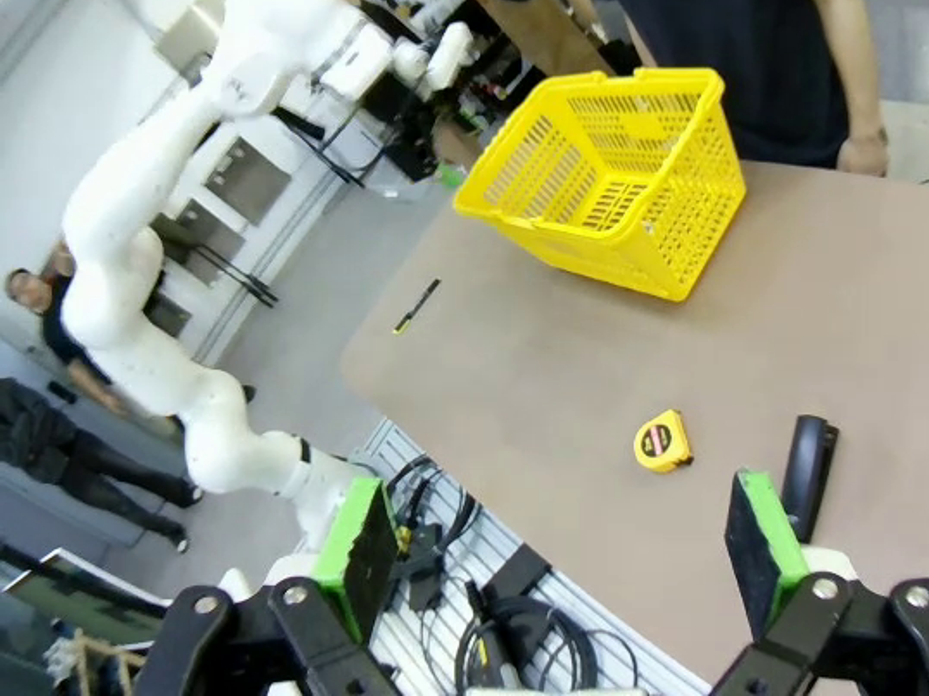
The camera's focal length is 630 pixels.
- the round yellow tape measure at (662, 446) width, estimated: 6.2 cm
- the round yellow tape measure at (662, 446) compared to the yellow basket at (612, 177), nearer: the round yellow tape measure
